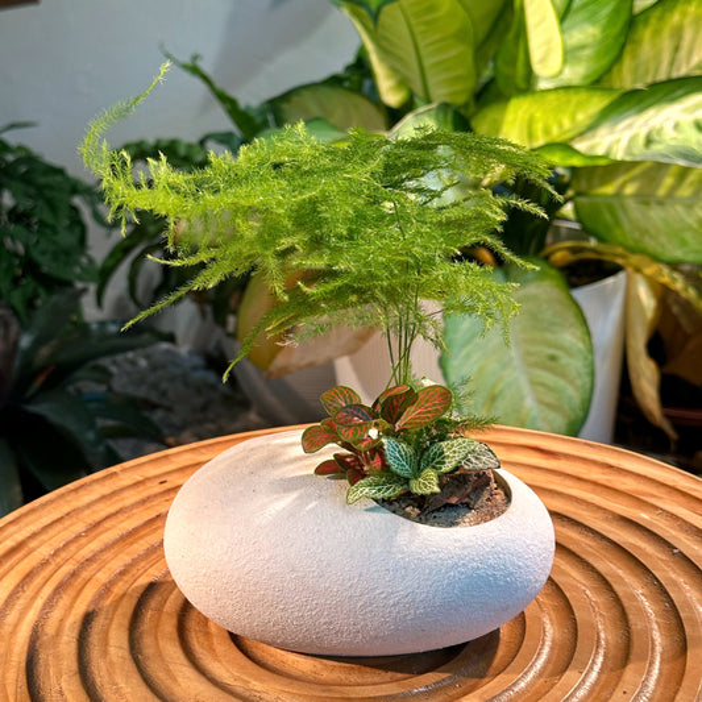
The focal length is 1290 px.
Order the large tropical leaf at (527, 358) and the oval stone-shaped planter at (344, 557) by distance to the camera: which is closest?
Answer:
the oval stone-shaped planter
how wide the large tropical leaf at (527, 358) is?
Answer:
approx. 13.1 centimeters
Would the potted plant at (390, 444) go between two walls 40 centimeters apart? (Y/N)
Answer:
Y
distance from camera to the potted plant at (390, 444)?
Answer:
approx. 66.3 centimeters
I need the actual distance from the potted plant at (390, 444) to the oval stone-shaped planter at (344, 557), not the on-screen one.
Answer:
approx. 6.5 centimeters
